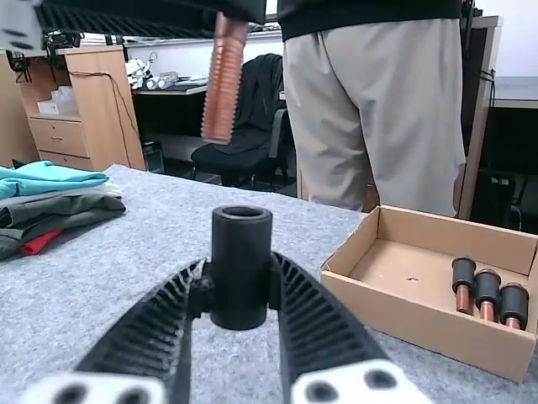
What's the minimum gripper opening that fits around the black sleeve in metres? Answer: The black sleeve is approximately 0.019 metres in width.
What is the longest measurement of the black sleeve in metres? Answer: Taking its longest dimension, the black sleeve measures about 0.039 metres.
